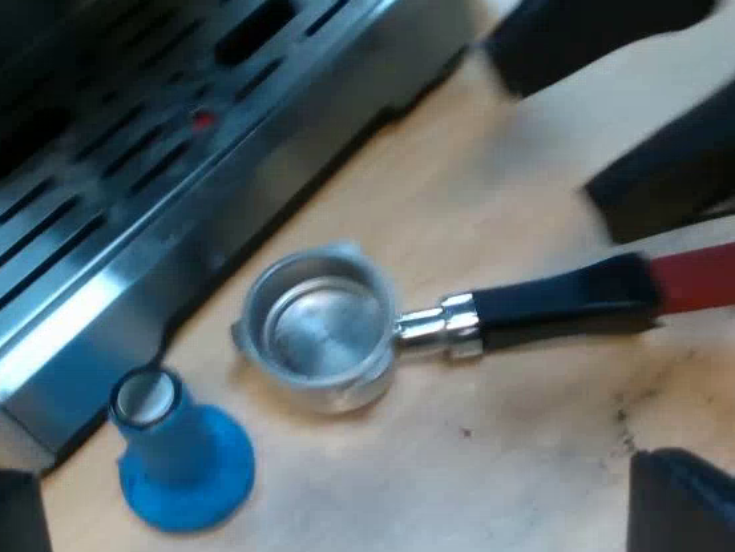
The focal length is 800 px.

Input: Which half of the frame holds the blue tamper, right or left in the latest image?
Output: Left.
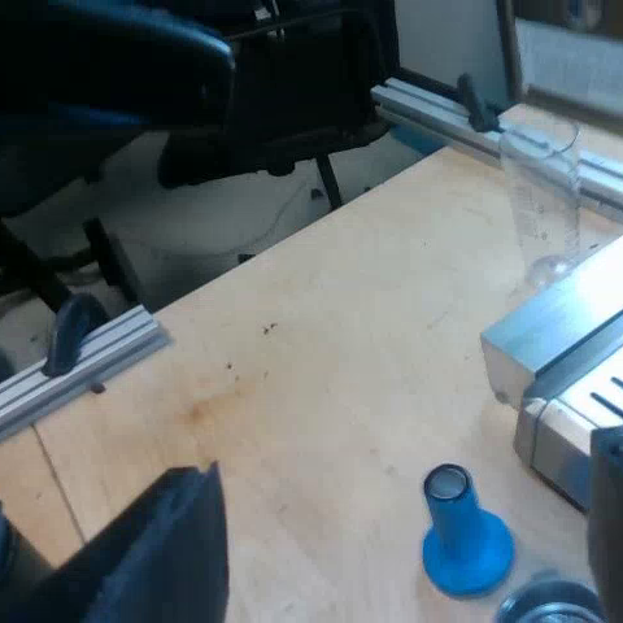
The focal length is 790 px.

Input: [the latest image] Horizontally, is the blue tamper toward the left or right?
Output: Right.
